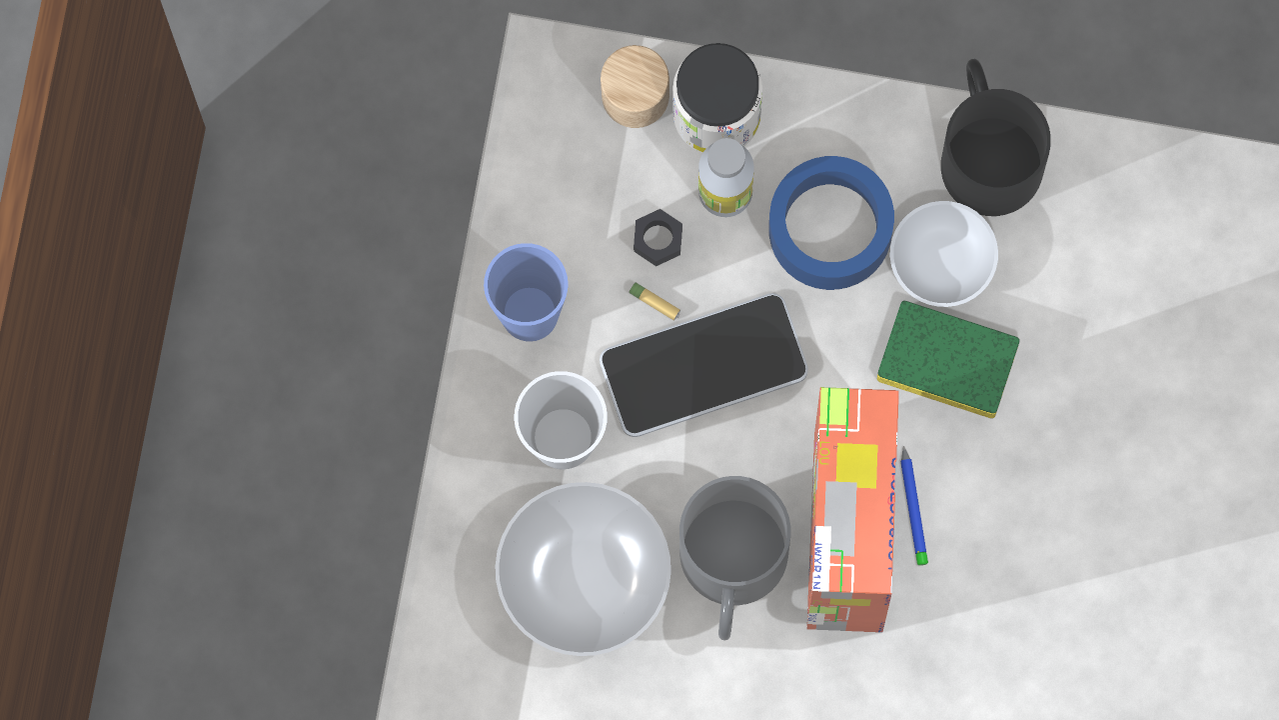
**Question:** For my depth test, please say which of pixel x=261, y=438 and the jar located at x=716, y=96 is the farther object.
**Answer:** pixel x=261, y=438

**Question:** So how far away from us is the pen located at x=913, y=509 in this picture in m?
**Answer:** 4.57m

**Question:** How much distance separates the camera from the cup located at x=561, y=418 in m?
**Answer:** 4.59m

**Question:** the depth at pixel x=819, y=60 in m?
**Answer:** 5.35m

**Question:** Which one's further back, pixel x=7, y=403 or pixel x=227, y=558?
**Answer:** pixel x=227, y=558

